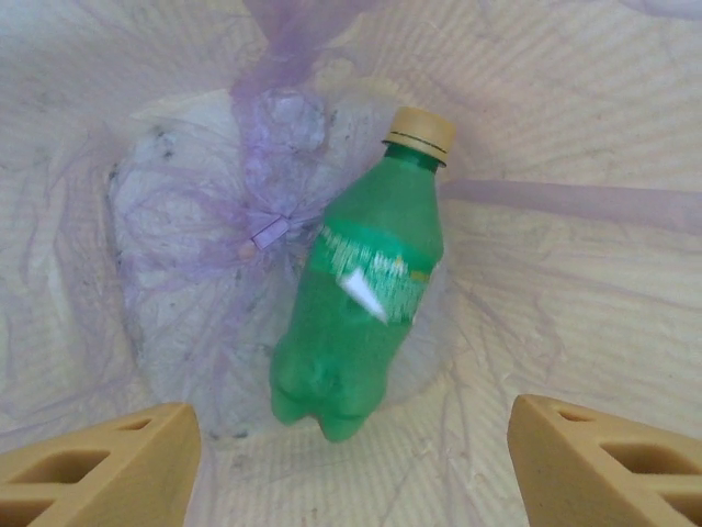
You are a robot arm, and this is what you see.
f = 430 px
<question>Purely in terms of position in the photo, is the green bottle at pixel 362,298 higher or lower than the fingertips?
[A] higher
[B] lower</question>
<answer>A</answer>
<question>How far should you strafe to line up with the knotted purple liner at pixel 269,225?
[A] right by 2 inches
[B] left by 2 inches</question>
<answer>B</answer>
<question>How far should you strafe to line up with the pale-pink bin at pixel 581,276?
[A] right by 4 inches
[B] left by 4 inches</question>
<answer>A</answer>
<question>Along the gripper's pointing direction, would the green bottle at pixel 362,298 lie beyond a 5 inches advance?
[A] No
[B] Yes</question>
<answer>A</answer>
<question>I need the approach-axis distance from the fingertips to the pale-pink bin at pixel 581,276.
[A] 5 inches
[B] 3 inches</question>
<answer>B</answer>
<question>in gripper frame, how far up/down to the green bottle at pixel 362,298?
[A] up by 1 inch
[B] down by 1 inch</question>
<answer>B</answer>
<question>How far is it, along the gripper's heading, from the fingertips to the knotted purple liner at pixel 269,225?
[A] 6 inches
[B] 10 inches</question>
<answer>A</answer>
